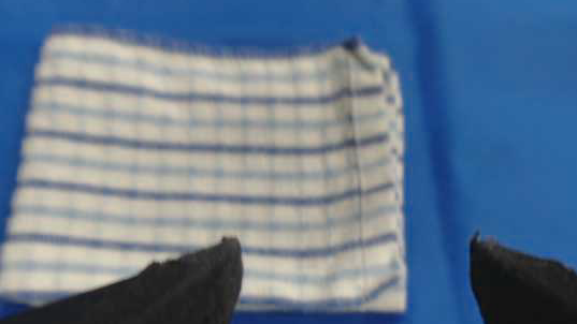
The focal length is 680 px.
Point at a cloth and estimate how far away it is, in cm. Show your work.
Location: (166, 146)
Endpoints: (21, 164), (402, 174)
Size in pixels = √((402 − 21)² + (174 − 164)²) = 381 px
Physical size ≈ 18.3 cm
Depth = focal length × physical size / size in pixels = 680 × 18.3 / 381 = 32.7 cm
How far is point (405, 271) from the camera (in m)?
0.314
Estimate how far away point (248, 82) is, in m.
0.352
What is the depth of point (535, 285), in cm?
11.6
